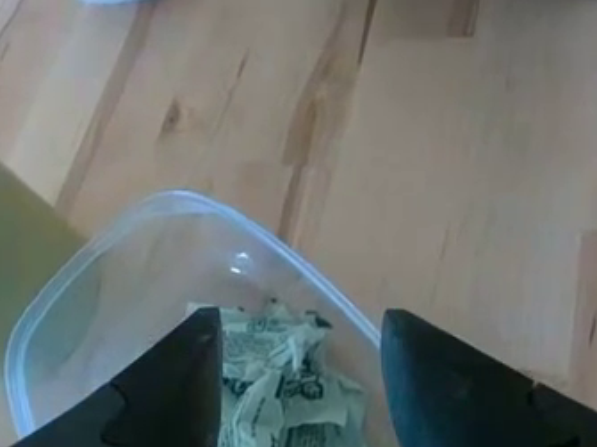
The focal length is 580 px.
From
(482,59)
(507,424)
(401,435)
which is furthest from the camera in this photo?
(482,59)

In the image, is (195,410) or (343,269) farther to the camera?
(343,269)

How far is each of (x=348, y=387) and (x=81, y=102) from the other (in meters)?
0.203

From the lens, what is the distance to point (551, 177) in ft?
0.663

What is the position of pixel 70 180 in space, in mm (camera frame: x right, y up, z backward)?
(-109, 21, -269)

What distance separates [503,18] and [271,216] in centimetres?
12.0

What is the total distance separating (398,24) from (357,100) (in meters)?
0.041

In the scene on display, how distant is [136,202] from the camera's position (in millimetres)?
251

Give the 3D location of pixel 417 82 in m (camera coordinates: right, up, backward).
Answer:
(0.047, 0.056, -0.235)

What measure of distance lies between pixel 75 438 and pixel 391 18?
0.233 meters

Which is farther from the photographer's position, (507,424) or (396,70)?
(396,70)

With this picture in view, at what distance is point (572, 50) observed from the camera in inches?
8.69

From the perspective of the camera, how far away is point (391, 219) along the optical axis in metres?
0.212

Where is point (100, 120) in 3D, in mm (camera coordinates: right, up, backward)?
(-98, 51, -280)

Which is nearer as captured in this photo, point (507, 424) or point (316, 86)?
point (507, 424)

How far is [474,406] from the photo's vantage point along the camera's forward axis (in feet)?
0.236

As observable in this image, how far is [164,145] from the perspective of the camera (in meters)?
0.260

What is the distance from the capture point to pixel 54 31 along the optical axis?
1.059 ft

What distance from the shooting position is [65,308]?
20.5 cm

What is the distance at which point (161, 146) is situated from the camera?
0.854ft

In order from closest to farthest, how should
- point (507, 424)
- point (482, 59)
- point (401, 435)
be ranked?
point (507, 424)
point (401, 435)
point (482, 59)

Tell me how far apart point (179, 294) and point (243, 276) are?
2.7 centimetres

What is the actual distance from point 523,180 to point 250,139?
0.108 metres
